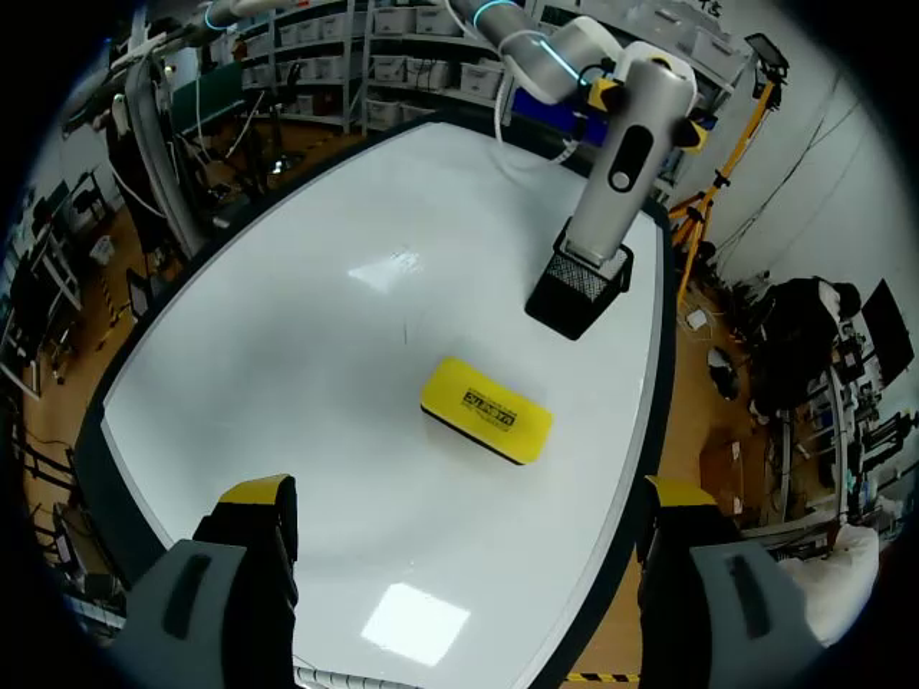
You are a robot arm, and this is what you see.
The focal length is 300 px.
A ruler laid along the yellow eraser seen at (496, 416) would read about 107 mm.
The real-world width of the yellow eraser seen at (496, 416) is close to 51 mm.
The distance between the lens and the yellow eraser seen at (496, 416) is 242 mm.
